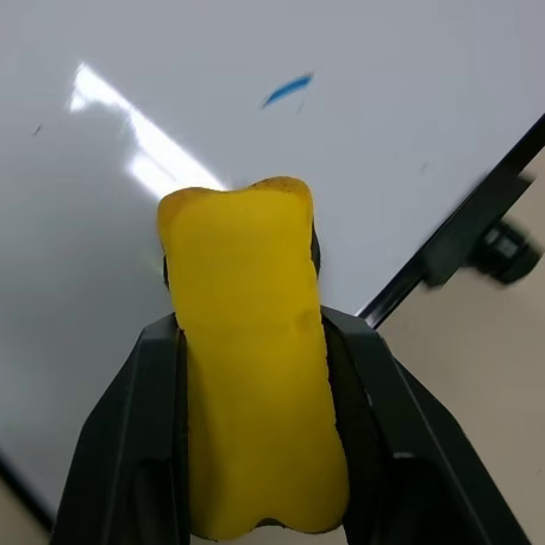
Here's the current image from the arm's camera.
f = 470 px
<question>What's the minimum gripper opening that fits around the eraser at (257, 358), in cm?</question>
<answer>The eraser at (257, 358): about 2.4cm.</answer>
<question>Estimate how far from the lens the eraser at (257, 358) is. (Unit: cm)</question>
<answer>I'd say 7.8cm.</answer>
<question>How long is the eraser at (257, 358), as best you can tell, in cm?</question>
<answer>close to 5.8cm</answer>
